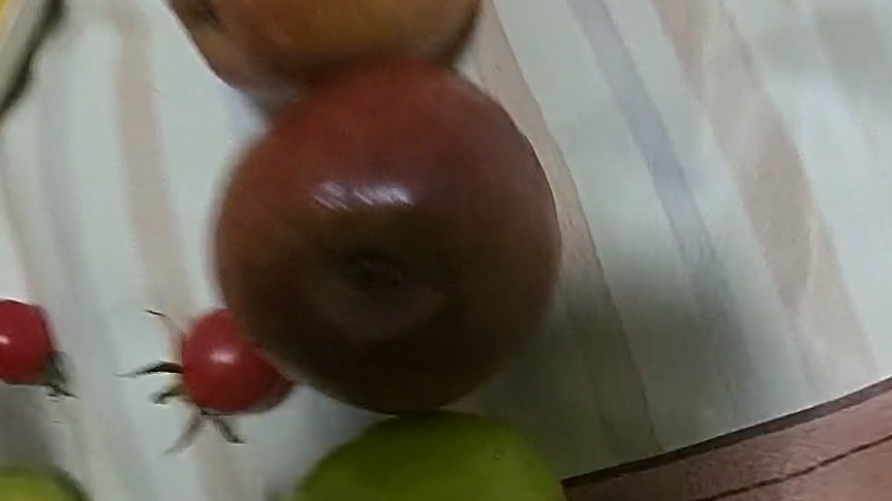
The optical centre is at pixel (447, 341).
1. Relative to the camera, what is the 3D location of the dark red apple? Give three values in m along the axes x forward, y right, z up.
(0.098, -0.009, 0.017)
